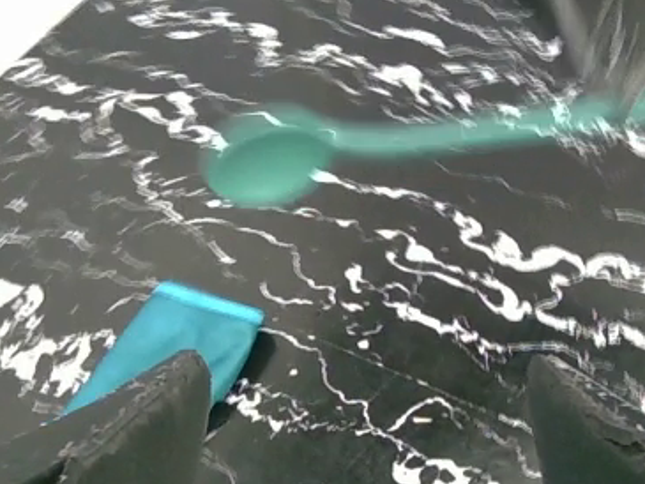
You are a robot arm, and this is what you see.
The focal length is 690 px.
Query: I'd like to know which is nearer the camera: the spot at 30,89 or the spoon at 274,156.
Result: spoon at 274,156
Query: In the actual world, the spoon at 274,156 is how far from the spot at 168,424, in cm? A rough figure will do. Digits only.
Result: 45
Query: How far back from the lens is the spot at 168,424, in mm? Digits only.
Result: 122
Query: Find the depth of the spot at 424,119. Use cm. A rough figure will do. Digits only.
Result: 56
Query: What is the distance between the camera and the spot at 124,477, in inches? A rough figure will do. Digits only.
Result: 4
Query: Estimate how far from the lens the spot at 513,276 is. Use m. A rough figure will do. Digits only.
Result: 0.46
